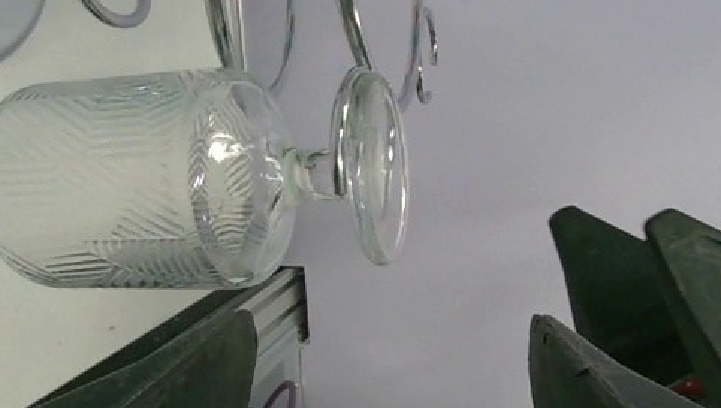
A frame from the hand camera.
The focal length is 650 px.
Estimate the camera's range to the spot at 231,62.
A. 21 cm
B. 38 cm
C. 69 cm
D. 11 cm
A.
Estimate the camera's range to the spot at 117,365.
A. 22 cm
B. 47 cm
B.
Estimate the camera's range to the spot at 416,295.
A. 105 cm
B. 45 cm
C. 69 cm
C.
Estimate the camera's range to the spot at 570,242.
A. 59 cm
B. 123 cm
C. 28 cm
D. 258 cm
C.
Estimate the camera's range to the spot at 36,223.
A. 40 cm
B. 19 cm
B.
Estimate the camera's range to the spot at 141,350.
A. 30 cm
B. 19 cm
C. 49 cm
C.
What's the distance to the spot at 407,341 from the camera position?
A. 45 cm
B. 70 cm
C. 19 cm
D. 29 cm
B.
